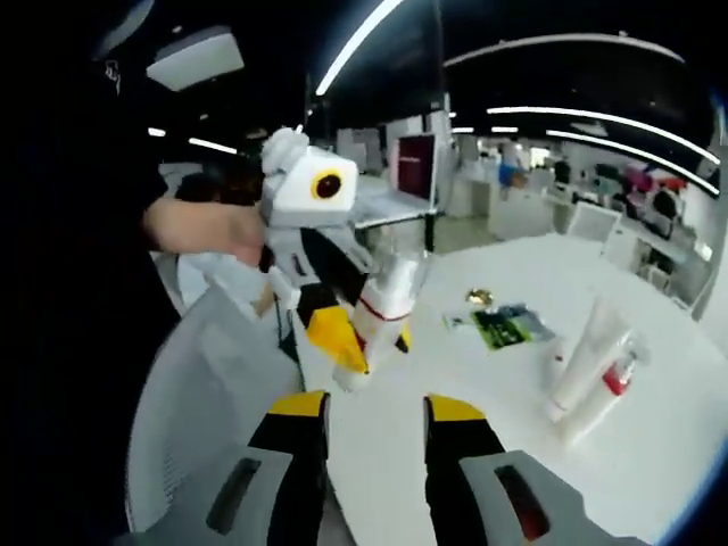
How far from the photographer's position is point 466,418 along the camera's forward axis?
0.268 ft

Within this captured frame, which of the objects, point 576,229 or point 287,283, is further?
point 576,229

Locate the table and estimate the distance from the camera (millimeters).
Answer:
(455, 387), 323 millimeters

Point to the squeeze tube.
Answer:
(586,353)

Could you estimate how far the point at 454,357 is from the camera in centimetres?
37.5

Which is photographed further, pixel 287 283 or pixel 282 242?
pixel 282 242

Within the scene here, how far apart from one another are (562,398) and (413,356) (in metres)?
0.25

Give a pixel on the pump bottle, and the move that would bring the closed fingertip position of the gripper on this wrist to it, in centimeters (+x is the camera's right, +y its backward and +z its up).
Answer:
[382, 314], offset (-0.9, -0.8, 3.9)

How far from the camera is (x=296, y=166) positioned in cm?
15.4

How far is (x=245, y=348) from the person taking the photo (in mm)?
283

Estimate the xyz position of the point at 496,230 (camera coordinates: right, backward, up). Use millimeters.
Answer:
(1520, -2823, 708)

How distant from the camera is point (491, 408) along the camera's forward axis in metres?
0.28

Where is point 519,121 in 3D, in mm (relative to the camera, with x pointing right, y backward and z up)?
(2630, -3191, 3086)

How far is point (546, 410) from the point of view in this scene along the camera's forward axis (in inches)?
10.00

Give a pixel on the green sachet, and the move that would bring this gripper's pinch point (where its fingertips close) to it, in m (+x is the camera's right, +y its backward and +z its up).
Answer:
[509, 327], offset (0.243, -0.293, -0.028)

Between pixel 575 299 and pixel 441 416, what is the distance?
622 millimetres

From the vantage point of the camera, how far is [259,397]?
26.7 cm

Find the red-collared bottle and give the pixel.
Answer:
[614, 381]

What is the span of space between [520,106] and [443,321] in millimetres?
4895

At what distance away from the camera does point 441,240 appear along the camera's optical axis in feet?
9.32

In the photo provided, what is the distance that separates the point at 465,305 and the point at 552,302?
23.6cm

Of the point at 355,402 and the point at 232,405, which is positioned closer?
the point at 232,405
